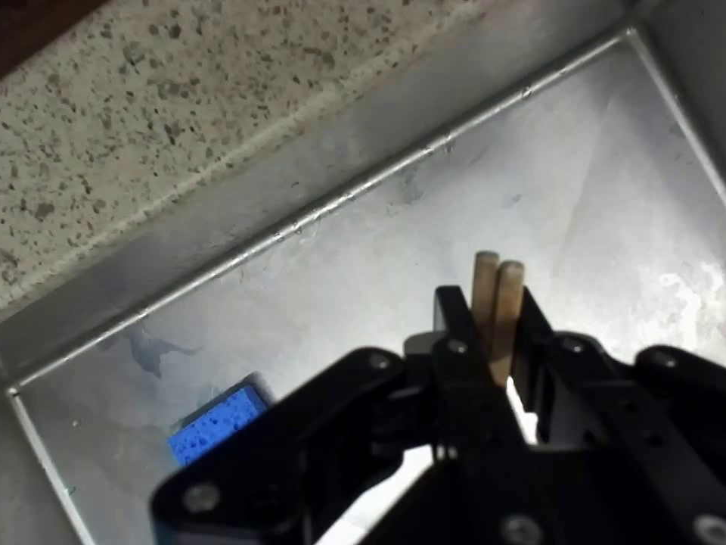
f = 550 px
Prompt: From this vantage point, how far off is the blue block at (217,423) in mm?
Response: approx. 397mm

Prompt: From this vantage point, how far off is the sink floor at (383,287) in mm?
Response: approx. 378mm

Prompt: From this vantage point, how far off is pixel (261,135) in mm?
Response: approx. 228mm

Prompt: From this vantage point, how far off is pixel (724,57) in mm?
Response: approx. 261mm

